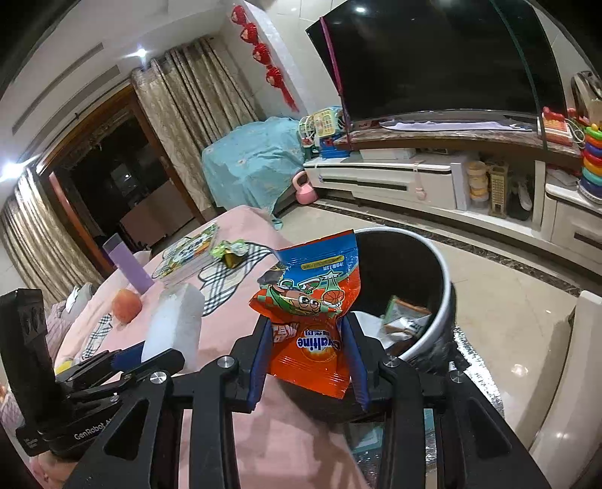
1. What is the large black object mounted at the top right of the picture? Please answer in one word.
Television
2. How distant is the orange snack bag at (312, 320) from the TV stand at (395, 177)?
1.07 m
3. Quick one: depth of the orange snack bag at (312, 320)?
0.12 m
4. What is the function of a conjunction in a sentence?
A conjunction joins words, phrases or clauses together.
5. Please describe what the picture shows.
A robotic gripper holds a small orange packet above a bin beside a table with a pink cover, in a living room with a television and patterned curtains.
6. Nearer to camera: the black bin at (444, 286), or the TV stand at (395, 177)?
the black bin
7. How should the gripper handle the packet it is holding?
It should grip the packet gently yet firmly, so that the packet neither bursts nor slips.
